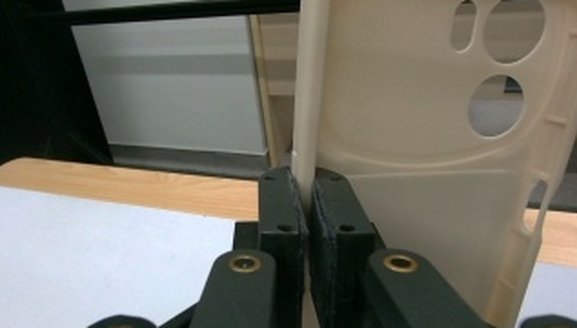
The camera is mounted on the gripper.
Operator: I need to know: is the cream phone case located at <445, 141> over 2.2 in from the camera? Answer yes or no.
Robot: yes
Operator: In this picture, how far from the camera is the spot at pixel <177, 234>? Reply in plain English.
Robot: Its depth is about 14.7 in.
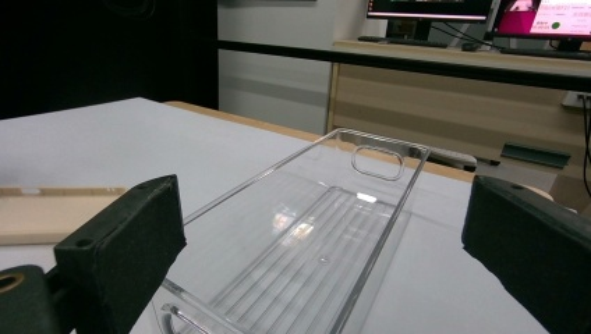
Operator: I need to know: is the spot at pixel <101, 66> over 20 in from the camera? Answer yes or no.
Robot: yes
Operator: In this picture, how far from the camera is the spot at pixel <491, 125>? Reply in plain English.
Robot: Its depth is about 48.9 in.
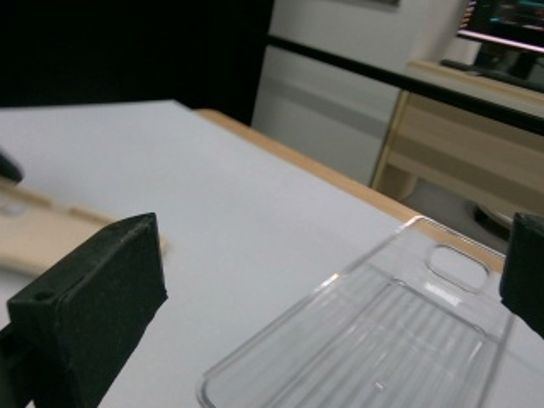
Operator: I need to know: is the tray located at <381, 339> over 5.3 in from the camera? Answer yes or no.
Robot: yes
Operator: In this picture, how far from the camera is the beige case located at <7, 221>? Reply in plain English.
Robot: Its depth is about 12.4 in.
